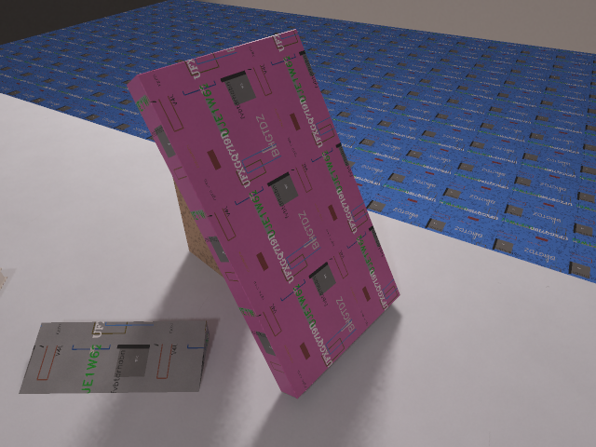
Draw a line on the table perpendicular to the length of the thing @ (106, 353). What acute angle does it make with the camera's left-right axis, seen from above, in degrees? 90 deg.
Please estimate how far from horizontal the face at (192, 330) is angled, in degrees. 19 deg.
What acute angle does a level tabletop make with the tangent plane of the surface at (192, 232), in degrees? 90 deg.
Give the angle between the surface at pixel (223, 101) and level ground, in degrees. 58 deg.
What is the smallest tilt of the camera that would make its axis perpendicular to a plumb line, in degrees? 39 deg.
